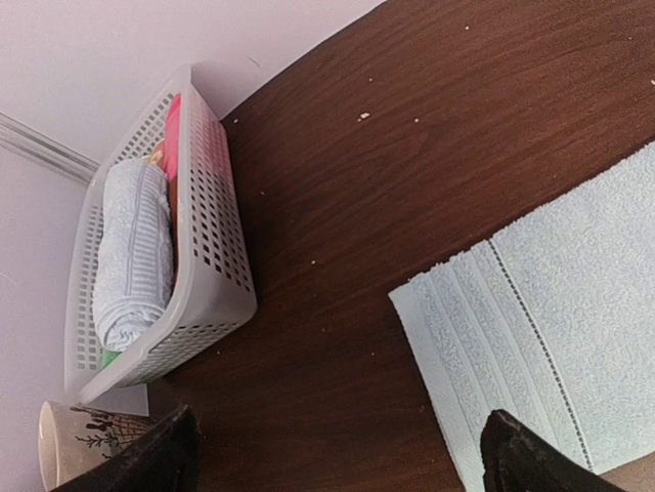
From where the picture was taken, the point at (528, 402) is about 16 cm away.
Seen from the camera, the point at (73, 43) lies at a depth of 29 cm.
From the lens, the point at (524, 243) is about 19 cm away.
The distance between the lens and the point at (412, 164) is 25 cm.
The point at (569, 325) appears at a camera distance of 16 cm.
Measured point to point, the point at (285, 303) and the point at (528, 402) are 19 cm apart.
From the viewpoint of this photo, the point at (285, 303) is 28 cm away.
